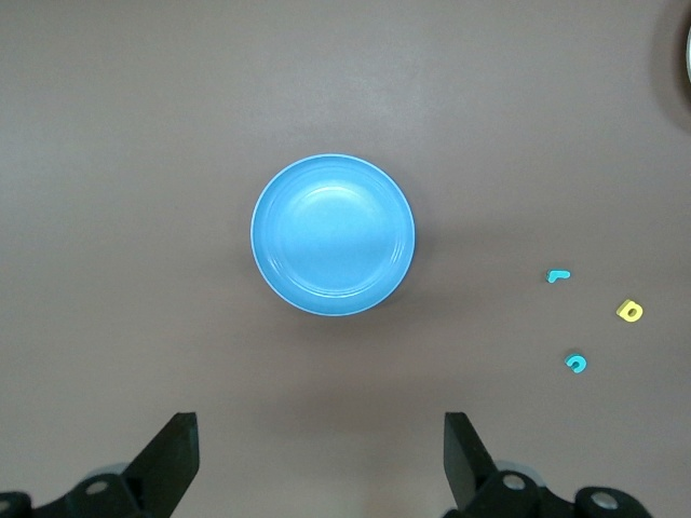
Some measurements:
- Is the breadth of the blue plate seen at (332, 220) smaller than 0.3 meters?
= yes
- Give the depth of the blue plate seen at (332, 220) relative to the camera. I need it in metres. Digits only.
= 0.513
